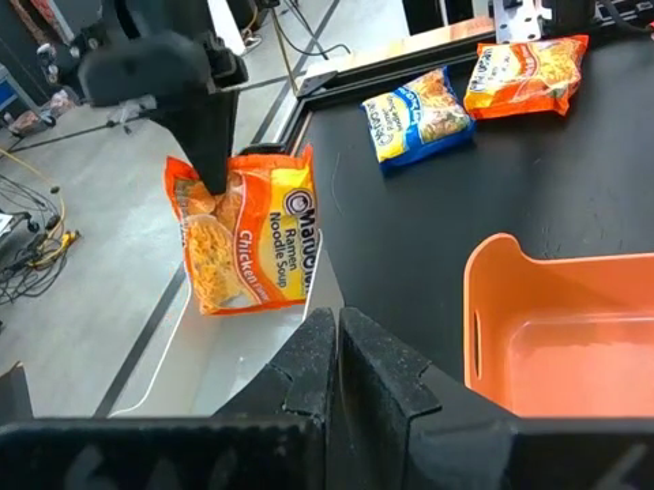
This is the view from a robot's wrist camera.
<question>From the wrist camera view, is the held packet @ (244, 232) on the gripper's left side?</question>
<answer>yes</answer>
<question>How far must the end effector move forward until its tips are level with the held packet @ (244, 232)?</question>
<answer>21.2 cm</answer>
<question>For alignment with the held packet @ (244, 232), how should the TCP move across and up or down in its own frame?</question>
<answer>4.8 cm to the left; 4.4 cm down</answer>
